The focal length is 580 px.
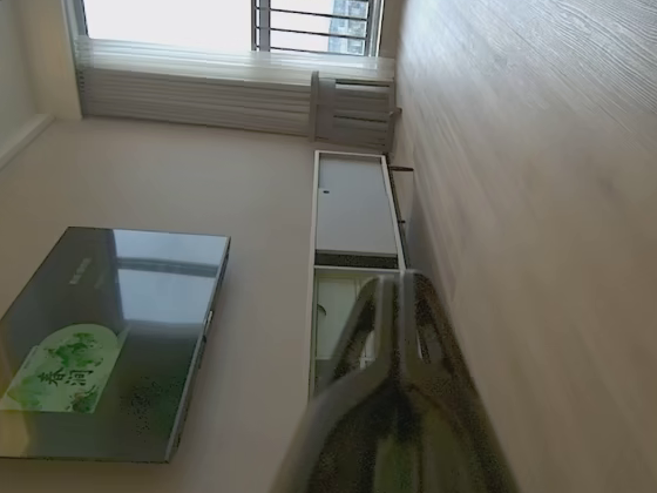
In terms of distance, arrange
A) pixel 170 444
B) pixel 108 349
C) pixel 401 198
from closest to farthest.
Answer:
pixel 170 444 → pixel 108 349 → pixel 401 198

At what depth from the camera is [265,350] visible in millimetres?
2278

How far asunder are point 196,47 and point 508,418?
11.755 ft

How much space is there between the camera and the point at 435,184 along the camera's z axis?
2353 millimetres

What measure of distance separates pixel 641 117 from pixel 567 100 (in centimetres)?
28.6

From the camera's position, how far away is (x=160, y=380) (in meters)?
2.045

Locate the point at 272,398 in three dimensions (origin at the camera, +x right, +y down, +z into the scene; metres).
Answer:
(-0.185, 0.523, 2.087)

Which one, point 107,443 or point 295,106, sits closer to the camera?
point 107,443

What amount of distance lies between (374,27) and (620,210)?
318.1 cm

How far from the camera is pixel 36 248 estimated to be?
2.815 m

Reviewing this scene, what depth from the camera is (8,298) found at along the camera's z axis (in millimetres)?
2537

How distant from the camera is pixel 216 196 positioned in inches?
127.22

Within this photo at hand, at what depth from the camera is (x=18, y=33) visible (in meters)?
3.894

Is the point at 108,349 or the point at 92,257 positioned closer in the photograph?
the point at 108,349

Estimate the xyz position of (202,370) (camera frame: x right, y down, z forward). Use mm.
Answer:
(-447, 444, 2201)

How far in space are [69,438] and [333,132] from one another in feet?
7.844

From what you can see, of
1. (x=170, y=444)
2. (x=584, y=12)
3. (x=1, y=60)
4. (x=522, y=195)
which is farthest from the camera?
(x=1, y=60)

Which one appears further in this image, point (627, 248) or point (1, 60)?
point (1, 60)

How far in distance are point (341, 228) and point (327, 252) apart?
0.616ft

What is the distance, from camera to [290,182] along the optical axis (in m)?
3.348

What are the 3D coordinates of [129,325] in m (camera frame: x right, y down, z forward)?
(-0.727, 0.289, 2.267)

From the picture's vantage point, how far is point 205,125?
13.104ft

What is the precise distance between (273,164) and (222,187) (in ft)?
1.243
